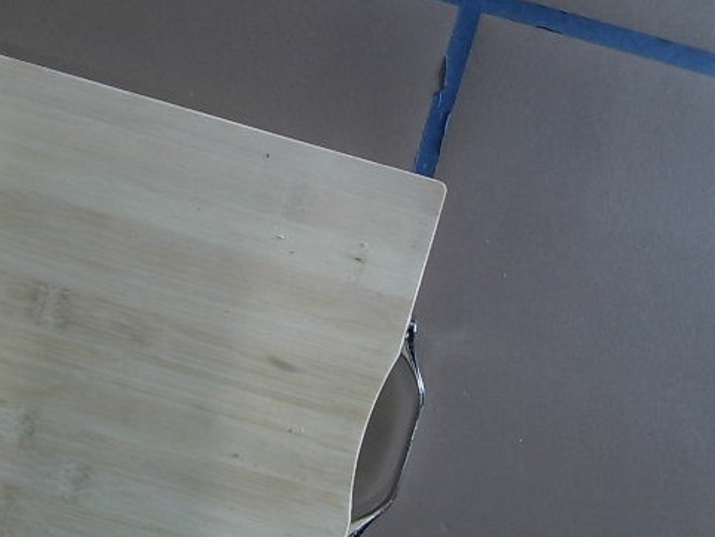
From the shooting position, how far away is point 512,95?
32.3 cm

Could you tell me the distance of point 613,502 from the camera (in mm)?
342

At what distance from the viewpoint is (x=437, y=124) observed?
32.2cm

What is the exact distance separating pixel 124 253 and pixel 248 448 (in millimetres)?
107

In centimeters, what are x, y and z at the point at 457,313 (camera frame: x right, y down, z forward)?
(4.7, 2.1, 33.0)

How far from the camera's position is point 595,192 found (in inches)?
12.95

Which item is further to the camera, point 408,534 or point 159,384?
point 408,534

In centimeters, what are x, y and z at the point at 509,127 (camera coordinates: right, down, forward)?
(7.1, -6.6, 32.4)

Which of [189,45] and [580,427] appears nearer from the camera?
[189,45]

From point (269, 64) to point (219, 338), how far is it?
0.13 m

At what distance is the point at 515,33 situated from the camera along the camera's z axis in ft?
1.05

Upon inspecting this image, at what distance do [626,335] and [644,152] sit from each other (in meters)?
0.09

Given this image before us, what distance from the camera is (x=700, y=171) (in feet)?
1.09

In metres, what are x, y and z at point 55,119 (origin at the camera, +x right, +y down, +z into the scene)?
(-0.136, -0.067, 0.303)

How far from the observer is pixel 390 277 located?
12.45 inches

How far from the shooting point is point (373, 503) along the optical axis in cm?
33.4

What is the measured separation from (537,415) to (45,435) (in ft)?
0.76

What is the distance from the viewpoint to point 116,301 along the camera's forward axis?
1.015 ft

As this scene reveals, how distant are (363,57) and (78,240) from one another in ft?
0.51

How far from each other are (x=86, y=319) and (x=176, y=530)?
0.351ft

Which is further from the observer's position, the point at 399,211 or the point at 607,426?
the point at 607,426
